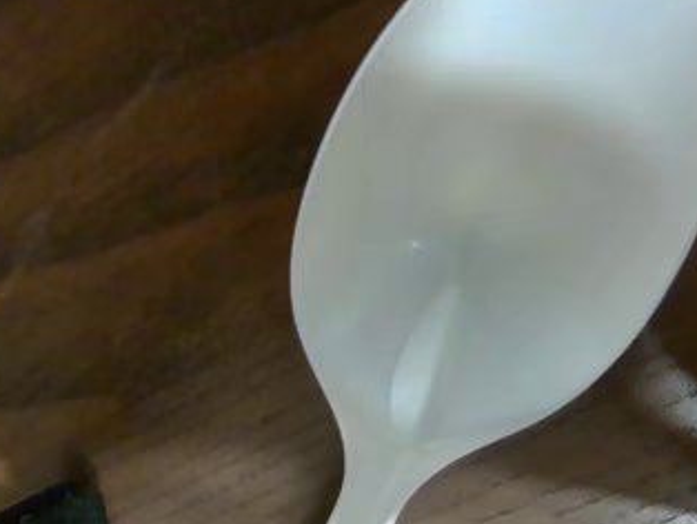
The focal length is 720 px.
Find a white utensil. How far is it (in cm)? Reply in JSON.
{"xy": [516, 169], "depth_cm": 7.4}
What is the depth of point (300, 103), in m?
0.076
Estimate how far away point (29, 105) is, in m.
0.075
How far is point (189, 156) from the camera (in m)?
0.078
